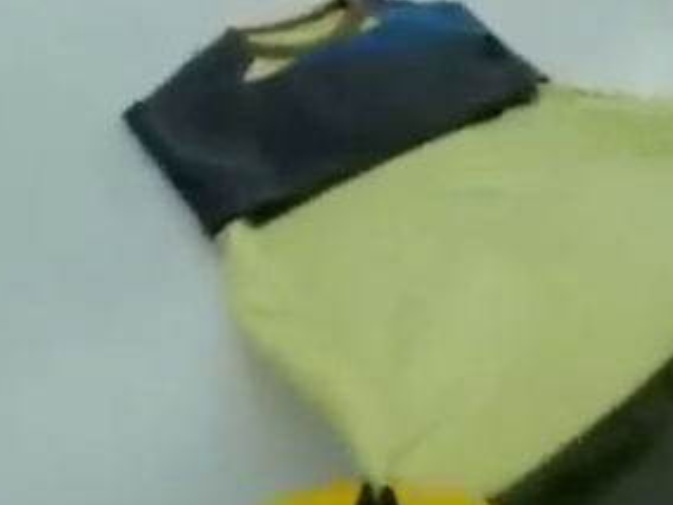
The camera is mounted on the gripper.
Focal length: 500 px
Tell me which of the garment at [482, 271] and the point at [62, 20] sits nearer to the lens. The garment at [482, 271].
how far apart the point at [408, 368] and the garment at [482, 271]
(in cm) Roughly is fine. Around 7 centimetres.
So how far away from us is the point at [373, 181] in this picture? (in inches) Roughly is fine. Around 13 inches.
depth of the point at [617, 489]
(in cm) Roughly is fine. Around 23 centimetres.
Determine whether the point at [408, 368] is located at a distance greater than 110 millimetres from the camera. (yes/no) Yes.
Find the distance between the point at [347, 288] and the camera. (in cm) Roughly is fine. Around 28 centimetres.
